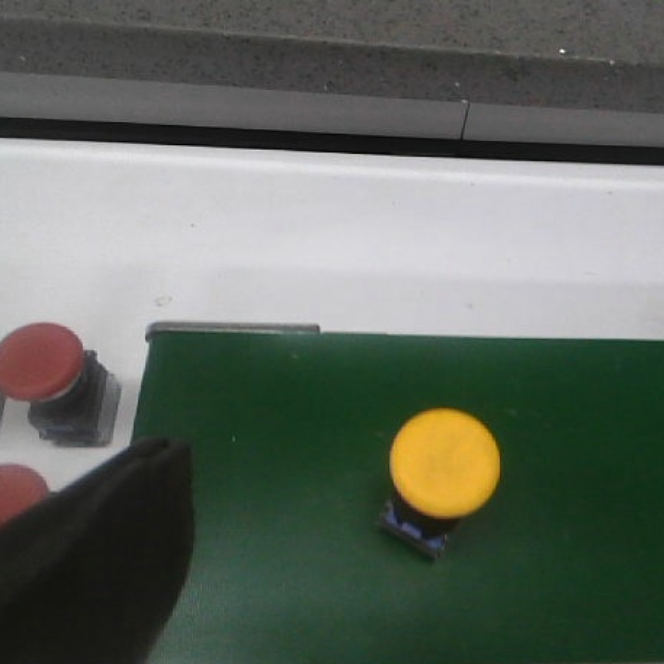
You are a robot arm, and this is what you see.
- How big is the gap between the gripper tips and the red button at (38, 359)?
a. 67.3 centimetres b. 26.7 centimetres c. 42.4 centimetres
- b.
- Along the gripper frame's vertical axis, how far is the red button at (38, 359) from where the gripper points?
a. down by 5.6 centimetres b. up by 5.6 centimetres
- a.
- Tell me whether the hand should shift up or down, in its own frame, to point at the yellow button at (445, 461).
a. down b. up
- a.
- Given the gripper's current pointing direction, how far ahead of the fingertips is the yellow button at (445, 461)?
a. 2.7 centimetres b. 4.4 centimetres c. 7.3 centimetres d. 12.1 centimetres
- d.
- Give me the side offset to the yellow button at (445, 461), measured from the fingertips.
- Right by 0.4 centimetres
